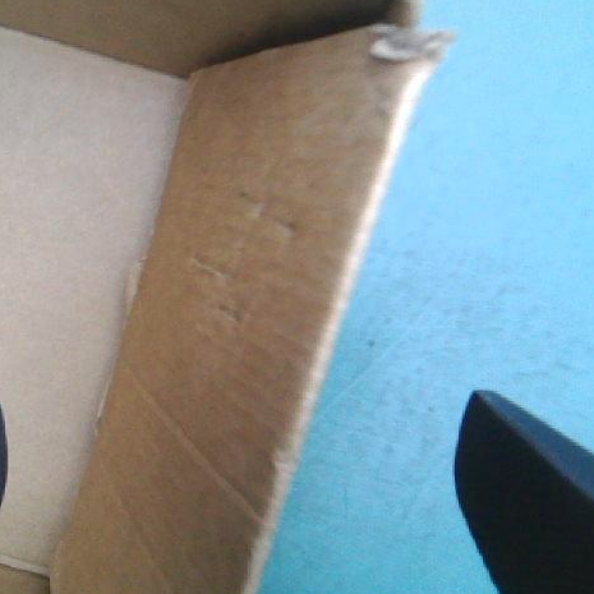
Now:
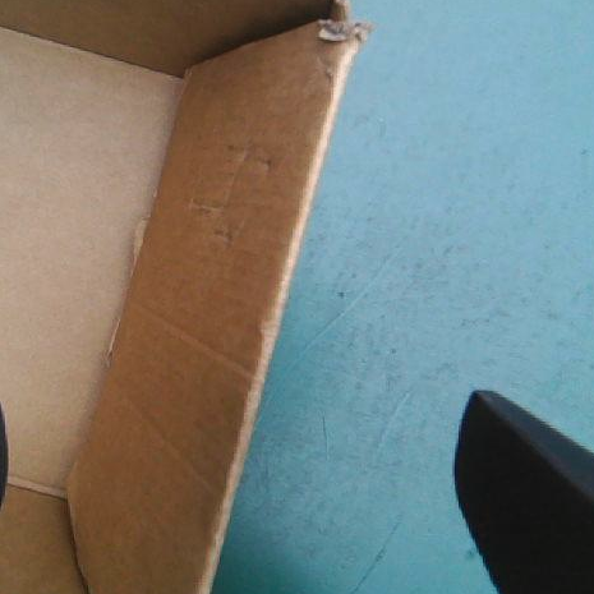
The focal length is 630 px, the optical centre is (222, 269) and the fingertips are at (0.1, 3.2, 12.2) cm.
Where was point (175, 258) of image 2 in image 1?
[172, 326]
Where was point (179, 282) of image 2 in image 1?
[175, 359]
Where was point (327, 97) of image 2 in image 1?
[380, 146]
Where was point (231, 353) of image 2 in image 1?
[236, 479]
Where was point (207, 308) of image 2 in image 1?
[207, 407]
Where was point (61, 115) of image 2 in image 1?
[36, 128]
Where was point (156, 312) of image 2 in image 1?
[148, 388]
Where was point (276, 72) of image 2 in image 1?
[307, 97]
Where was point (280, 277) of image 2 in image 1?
[302, 394]
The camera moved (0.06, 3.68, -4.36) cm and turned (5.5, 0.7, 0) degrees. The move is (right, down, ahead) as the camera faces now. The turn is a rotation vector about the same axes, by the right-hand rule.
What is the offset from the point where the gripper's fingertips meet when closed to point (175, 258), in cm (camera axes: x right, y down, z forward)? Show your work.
Same point in image 1: (172, 326)
Lens distortion: small
Corrected for the turn = (172, 326) rotated by (-5.5, -0.7, 0) degrees = (164, 388)
Parallax in y = 388 - 258 = 130 px
Pixels from centre = 388 - 269 = 119 px
Depth = (focal length * move down - pixels from centre * move ahead) / parallax = (630 * 3.68 - 119 * (-4.36)) / 130 = (2318.4 - (-518.84)) / 130 = 2837.24 / 130 = 21.8 cm
Right of the camera = (x - centre x) * depth / focal length = (175 - 222) * 21.8 / 630 = -1.6 cm
Down from the camera = (y - centre y) * depth / focal length = (258 - 269) * 21.8 / 630 = -0.4 cm
From the fingertips = (right, down, depth) - fingertips = (-1.6, -0.4, 21.8) - (0.1, 3.2, 12.2) = (-1.7, -3.6, 9.6) cm
Between the fingers? no
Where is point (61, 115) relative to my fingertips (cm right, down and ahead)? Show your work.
Same point in image 1: (36, 128)
Lens distortion: small
Corrected for the turn = (36, 128) rotated by (-5.5, -0.7, 0) degrees = (31, 190)
Parallax in y = 190 - 115 = 75 px
Pixels from centre = 190 - 269 = -79 px
Depth = (focal length * move down - pixels from centre * move ahead) / parallax = (630 * 3.68 - (-79) * (-4.36)) / 75 = (2318.4 - 344.44) / 75 = 1973.96 / 75 = 26.3 cm
Right of the camera = (x - centre x) * depth / focal length = (61 - 222) * 26.3 / 630 = -6.7 cm
Down from the camera = (y - centre y) * depth / focal length = (115 - 269) * 26.3 / 630 = -6.4 cm
From the fingertips = (right, down, depth) - fingertips = (-6.7, -6.4, 26.3) - (0.1, 3.2, 12.2) = (-6.8, -9.6, 14.1) cm
Between the fingers? no
